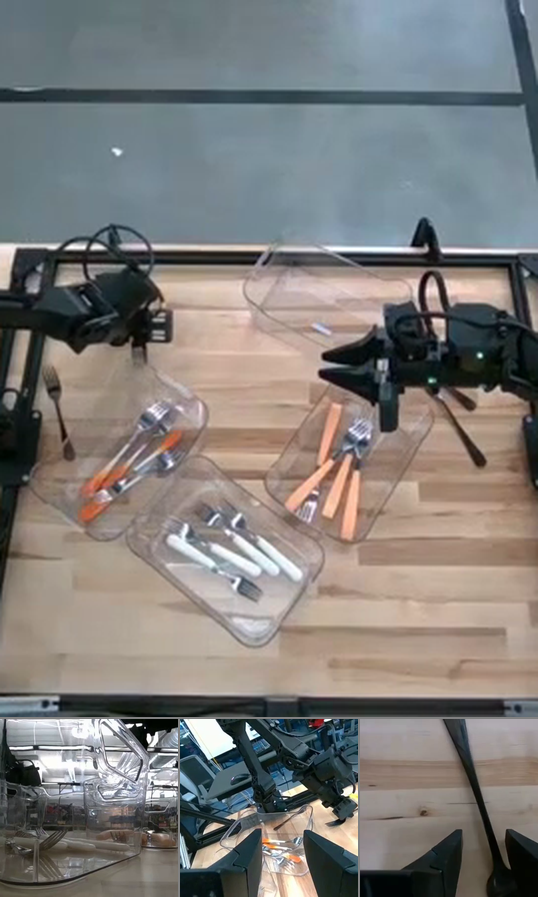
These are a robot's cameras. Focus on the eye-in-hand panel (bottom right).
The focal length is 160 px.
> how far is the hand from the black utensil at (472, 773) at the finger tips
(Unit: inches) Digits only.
1.8
